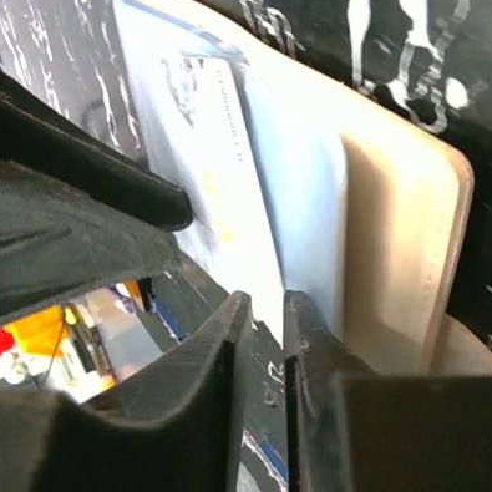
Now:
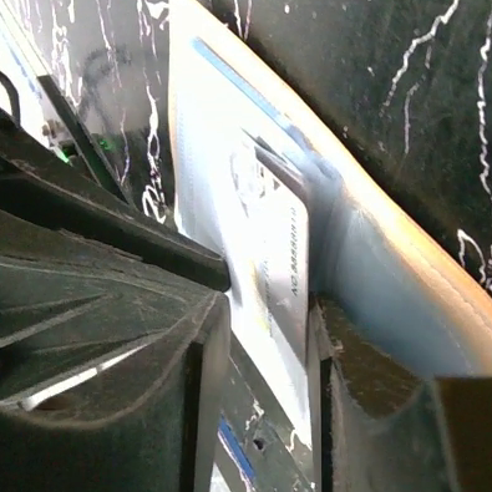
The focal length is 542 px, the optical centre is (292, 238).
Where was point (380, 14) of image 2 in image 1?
out of view
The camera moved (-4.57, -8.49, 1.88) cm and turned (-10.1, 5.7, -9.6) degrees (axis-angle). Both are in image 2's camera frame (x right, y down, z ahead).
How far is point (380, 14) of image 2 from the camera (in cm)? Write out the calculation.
Same point in image 1: out of view, so can't triangulate
Estimated depth ≈ 10.2 cm
